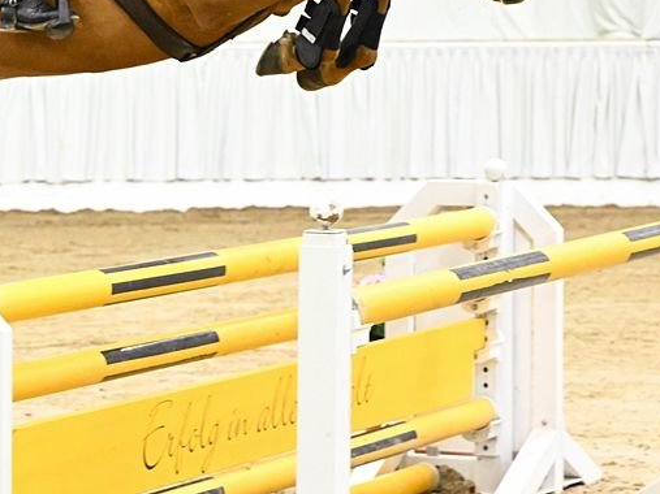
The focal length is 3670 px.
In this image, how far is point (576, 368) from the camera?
12807mm

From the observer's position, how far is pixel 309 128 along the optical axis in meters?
21.1

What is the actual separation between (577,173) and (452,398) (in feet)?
38.6

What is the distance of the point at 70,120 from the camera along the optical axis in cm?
2129

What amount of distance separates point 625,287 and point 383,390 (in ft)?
26.8

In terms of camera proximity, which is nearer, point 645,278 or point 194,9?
point 194,9

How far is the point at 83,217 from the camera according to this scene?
819 inches

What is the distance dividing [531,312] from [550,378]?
0.59 feet

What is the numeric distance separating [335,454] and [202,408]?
5.21 feet

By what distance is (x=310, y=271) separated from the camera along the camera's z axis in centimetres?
578

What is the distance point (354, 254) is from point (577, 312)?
7.33m

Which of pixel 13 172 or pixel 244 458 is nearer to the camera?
pixel 244 458

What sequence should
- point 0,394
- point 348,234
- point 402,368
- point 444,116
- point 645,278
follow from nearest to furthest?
point 0,394, point 348,234, point 402,368, point 645,278, point 444,116

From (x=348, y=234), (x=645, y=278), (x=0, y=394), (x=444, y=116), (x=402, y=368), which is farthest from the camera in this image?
(x=444, y=116)

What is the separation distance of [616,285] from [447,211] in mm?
7224

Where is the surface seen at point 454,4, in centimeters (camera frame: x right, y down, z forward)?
(72, -139, 2102)

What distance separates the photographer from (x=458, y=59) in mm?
20826

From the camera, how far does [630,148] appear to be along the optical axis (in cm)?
2068

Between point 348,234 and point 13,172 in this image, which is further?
point 13,172

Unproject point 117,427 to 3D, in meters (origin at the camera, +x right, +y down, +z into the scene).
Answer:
(-0.39, 0.33, 6.78)

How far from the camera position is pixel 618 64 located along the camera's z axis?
20.6 metres

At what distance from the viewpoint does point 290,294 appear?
1604 centimetres

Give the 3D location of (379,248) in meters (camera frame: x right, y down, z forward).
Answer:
(0.11, 0.00, 8.01)
